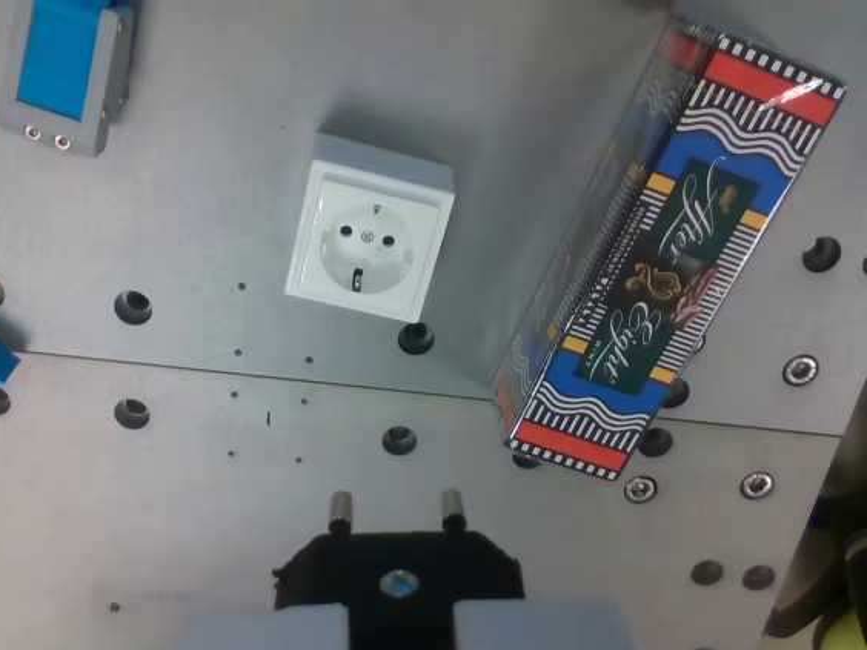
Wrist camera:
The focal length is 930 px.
How far is the grey bracket near (83,137) from the tall patterned box near (724,119)? I need it in mm. No need to be exact. 252 millimetres
Report the longest visible dimension of the tall patterned box near (724,119). I need it in mm. No need to be exact. 188 millimetres
Can I get the width of the tall patterned box near (724,119)? I need it in mm. No need to be exact. 72 millimetres
